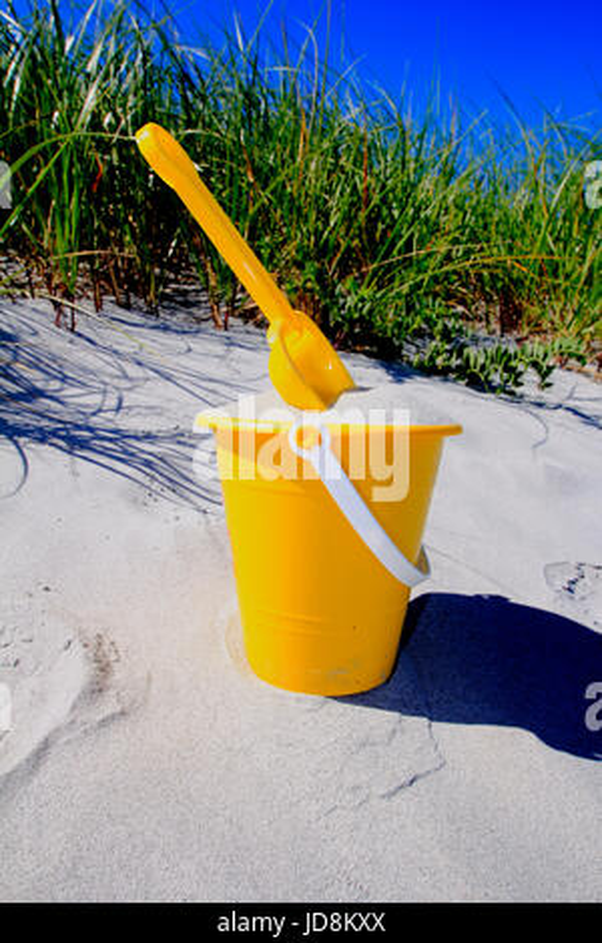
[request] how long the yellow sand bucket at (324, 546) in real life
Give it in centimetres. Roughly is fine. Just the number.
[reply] 19
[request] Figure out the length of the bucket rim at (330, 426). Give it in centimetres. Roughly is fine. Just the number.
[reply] 18
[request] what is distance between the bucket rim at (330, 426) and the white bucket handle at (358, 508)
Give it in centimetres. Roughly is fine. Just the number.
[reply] 6
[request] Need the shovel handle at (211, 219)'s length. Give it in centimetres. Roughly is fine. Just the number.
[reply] 16
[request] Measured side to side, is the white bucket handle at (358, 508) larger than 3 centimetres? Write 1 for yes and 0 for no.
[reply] 0
